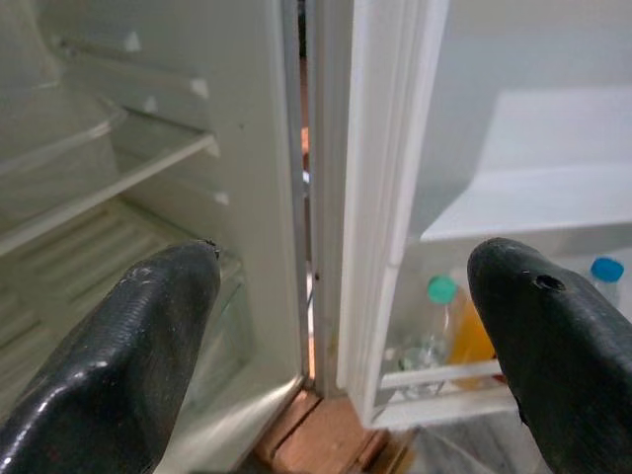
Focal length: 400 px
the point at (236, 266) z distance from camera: 20 in
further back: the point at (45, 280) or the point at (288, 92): the point at (45, 280)
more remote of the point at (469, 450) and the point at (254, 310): the point at (469, 450)
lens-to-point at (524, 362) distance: 3 in
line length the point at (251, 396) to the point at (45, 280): 12 in
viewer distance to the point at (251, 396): 23 in
